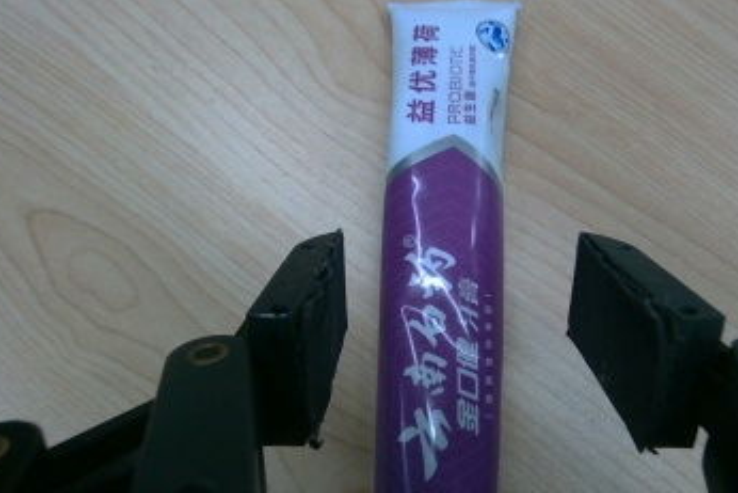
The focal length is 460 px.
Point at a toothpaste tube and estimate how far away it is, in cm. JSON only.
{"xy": [448, 246], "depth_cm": 10.3}
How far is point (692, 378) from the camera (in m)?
0.069
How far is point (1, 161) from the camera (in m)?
0.145
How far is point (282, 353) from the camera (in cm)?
7.0
